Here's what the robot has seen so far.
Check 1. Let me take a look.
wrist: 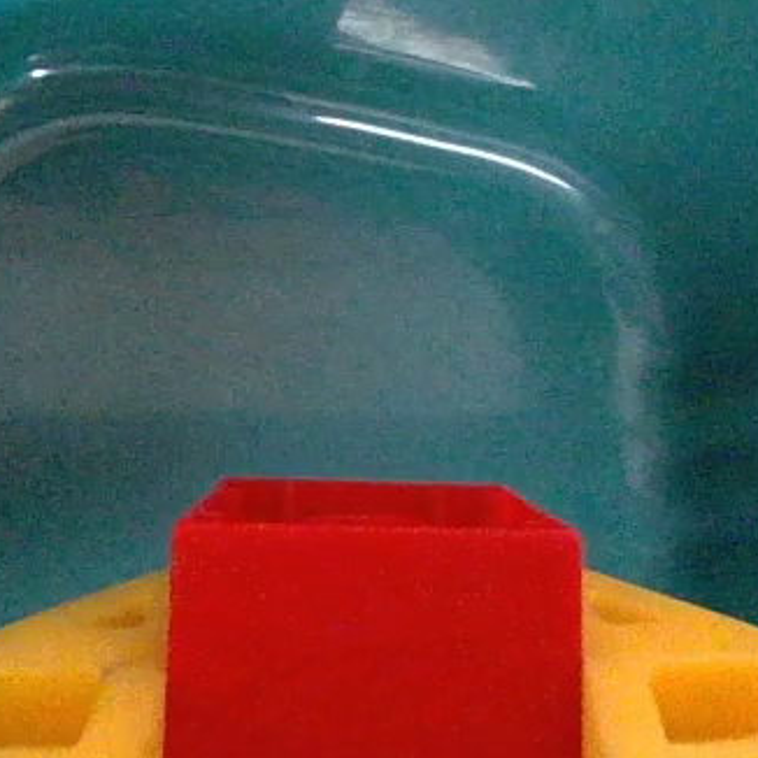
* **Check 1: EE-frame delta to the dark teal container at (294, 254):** left by 0.9 centimeters, up by 0.6 centimeters and forward by 7.6 centimeters
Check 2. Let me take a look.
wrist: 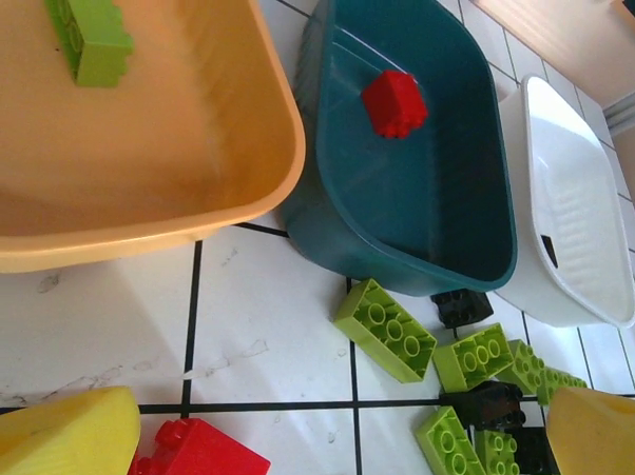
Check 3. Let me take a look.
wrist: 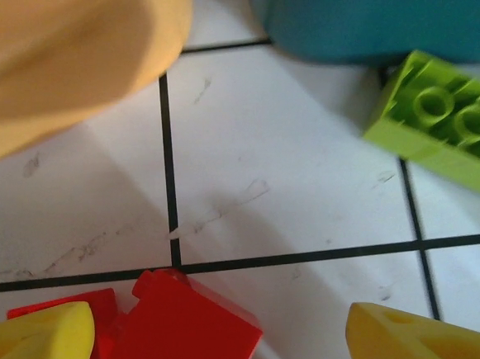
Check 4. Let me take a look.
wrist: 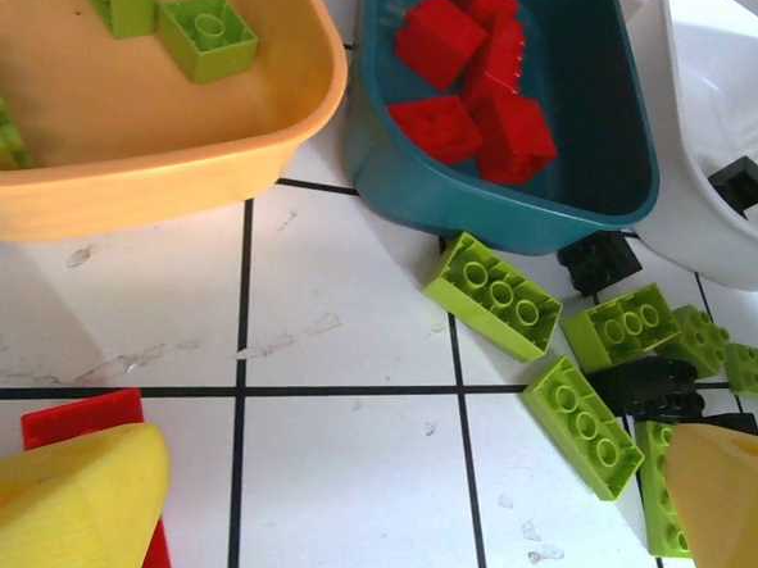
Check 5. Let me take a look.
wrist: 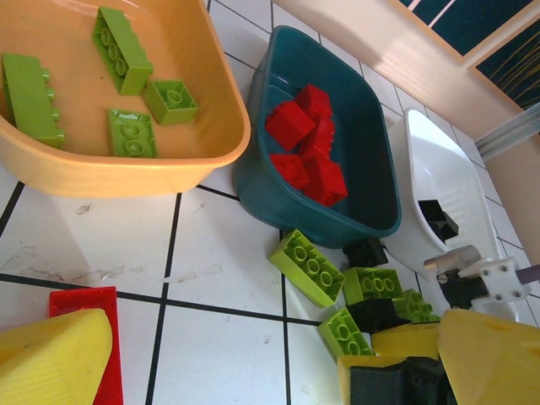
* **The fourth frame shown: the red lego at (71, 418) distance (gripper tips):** 12.3 centimeters
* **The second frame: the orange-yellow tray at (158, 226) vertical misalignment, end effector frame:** up by 1.7 centimeters
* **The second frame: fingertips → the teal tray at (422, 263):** 13.8 centimeters
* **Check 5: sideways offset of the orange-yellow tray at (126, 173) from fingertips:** left by 8.4 centimeters
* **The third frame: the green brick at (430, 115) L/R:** right
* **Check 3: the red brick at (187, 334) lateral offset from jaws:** left by 1.0 centimeters
